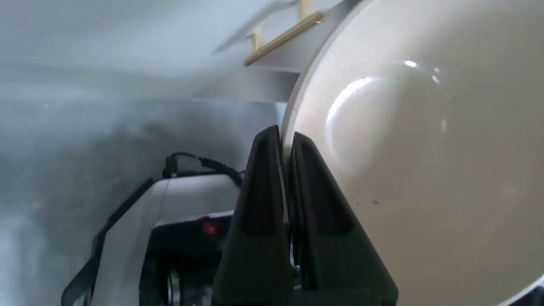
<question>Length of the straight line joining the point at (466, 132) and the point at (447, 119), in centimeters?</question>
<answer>1 centimeter</answer>
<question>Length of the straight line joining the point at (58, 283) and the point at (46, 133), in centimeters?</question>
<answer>37 centimeters</answer>
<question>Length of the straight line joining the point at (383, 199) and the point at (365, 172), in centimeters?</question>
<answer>2 centimeters</answer>
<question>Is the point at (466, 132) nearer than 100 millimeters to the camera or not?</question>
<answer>no</answer>
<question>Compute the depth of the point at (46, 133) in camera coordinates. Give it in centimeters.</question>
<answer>70 centimeters</answer>
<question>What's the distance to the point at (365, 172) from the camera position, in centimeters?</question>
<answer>17 centimeters</answer>
